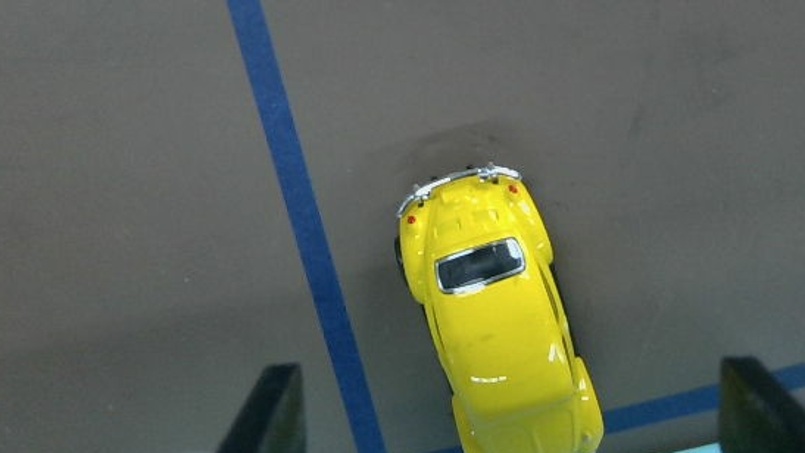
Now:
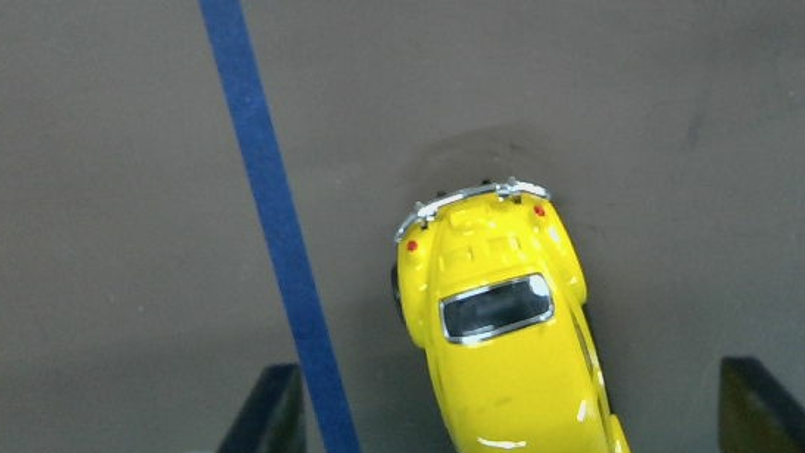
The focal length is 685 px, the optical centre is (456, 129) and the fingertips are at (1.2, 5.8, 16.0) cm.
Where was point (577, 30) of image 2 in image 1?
[540, 43]
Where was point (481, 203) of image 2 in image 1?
[466, 184]
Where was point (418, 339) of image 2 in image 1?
[418, 295]
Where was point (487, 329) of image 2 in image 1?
[473, 282]
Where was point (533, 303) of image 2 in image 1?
[509, 261]
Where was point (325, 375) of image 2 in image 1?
[341, 331]
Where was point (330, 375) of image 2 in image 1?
[344, 331]
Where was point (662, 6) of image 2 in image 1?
[607, 22]
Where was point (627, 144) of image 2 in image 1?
[583, 135]
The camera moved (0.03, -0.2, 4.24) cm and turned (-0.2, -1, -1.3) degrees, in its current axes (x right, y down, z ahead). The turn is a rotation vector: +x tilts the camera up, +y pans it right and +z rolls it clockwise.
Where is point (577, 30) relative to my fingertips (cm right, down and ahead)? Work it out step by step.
In image 1: (540, 43)
Lens distortion: small
With the camera's turn undone = (540, 43) rotated by (0.2, 1, 1.3) degrees = (554, 42)
Disparity in x = 554 − 577 = -23 px
Pixels from centre = 554 − 456 = 98 px
Depth = (focal length × move right − pixels from centre × move ahead) ÷ disparity = (685 × 0.03 − 98 × 4.24) ÷ (-23) = (20.55 − 415.52) ÷ (-23) = -394.97 ÷ (-23) = 17.2 cm
Right of the camera = (x − centre x) × depth ÷ focal length = (577 − 456) × 17.2 ÷ 685 = 3.0 cm
Down from the camera = (y − centre y) × depth ÷ focal length = (30 − 129) × 17.2 ÷ 685 = -2.5 cm
From the fingertips = (right, down, depth) − fingertips = (3.0, -2.5, 17.2) − (1.2, 5.8, 16.0) = (1.8, -8.3, 1.2) cm
If I closed now, would that point be between the fingertips? no
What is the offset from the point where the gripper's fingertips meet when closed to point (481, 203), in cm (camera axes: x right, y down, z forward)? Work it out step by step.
In image 1: (466, 184)
Lens distortion: small
With the camera's turn undone = (466, 184) rotated by (0.2, 1, 1.3) degrees = (477, 182)
Disparity in y = 182 − 203 = -21 px
Pixels from centre = 182 − 129 = 53 px
Depth = (focal length × move down − pixels from centre × move ahead) ÷ disparity = (685 × (-0.2) − 53 × 4.24) ÷ (-21) = (-137 − 224.72) ÷ (-21) = -361.72 ÷ (-21) = 17.2 cm
Right of the camera = (x − centre x) × depth ÷ focal length = (481 − 456) × 17.2 ÷ 685 = 0.6 cm
Down from the camera = (y − centre y) × depth ÷ focal length = (203 − 129) × 17.2 ÷ 685 = 1.9 cm
From the fingertips = (right, down, depth) − fingertips = (0.6, 1.9, 17.2) − (1.2, 5.8, 16.0) = (-0.6, -3.9, 1.2) cm
If I closed now, would that point be between the fingertips? no
